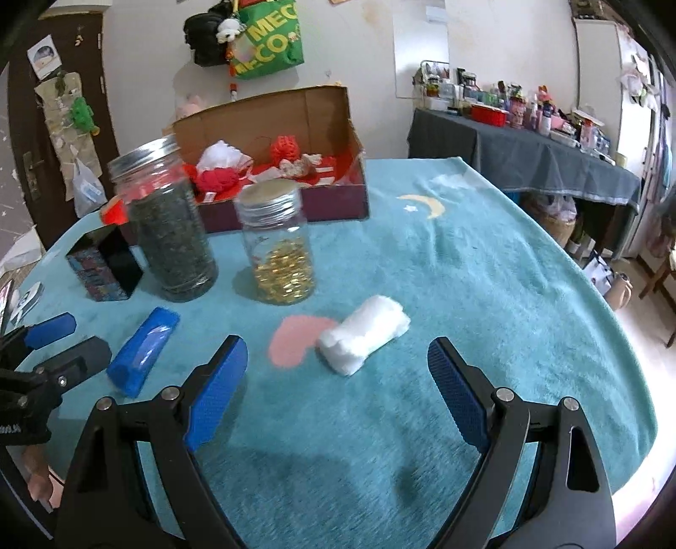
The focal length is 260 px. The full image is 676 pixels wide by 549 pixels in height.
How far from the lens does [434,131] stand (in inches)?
35.41

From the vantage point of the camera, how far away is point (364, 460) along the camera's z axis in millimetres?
96

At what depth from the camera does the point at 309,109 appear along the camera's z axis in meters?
0.40

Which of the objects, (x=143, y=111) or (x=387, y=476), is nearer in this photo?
(x=387, y=476)

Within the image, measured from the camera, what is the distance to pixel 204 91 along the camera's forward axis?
3.335ft

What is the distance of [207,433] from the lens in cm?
6.4

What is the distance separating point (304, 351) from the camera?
0.487 ft

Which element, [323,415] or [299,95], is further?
[299,95]

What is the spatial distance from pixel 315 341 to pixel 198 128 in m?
0.48

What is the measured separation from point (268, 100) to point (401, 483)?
52.6cm

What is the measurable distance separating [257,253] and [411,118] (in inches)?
52.47

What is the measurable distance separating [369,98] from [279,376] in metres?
1.34

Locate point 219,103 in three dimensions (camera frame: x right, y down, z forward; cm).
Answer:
(-61.8, -87.8, 107.2)

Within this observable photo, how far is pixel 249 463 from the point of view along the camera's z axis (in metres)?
0.10

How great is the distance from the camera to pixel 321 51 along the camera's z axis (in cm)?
93.5

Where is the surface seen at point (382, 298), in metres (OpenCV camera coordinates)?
(0.027, 0.017, 0.149)

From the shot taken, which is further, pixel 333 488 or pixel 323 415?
pixel 323 415
